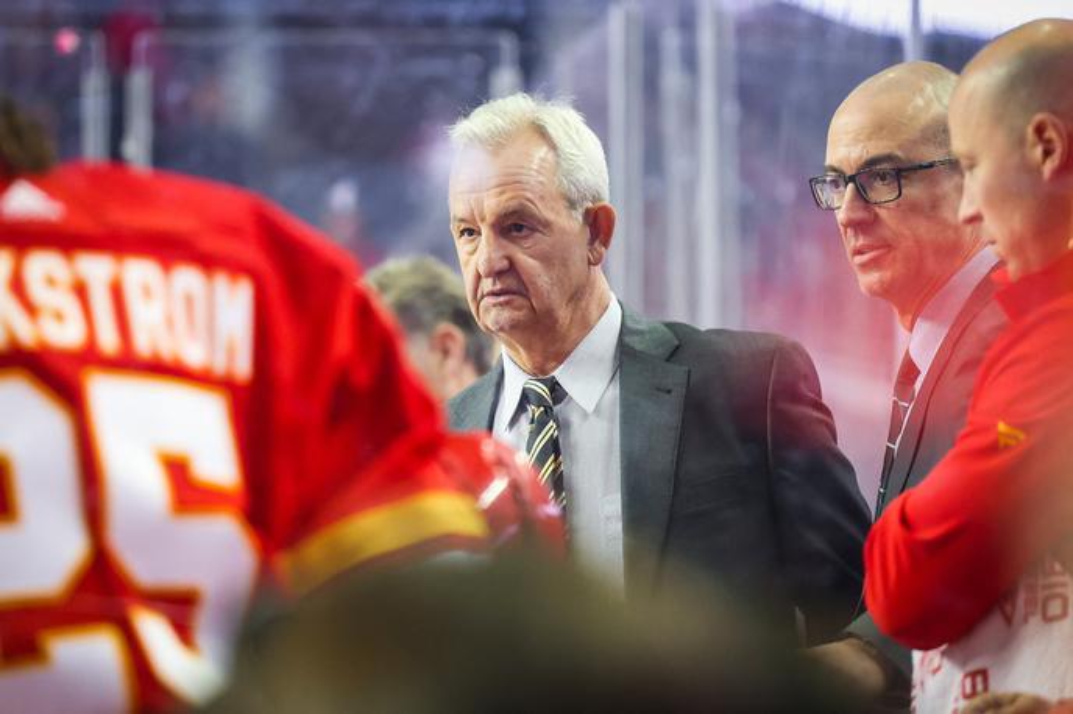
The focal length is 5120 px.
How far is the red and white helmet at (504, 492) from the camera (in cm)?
482.0
